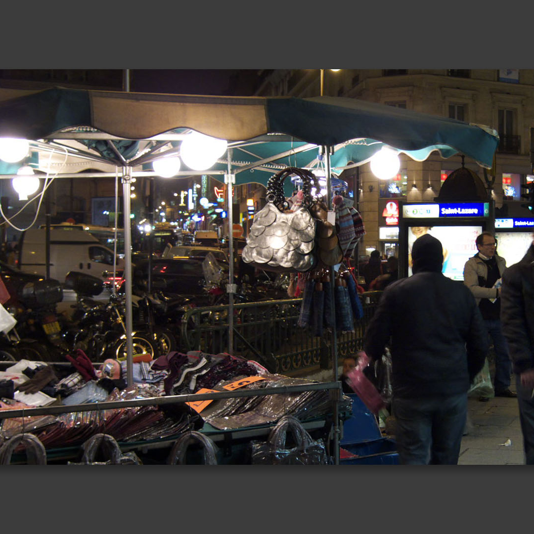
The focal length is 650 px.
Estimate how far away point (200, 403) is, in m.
5.36
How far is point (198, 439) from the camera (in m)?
4.49
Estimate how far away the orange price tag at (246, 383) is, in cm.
561.3
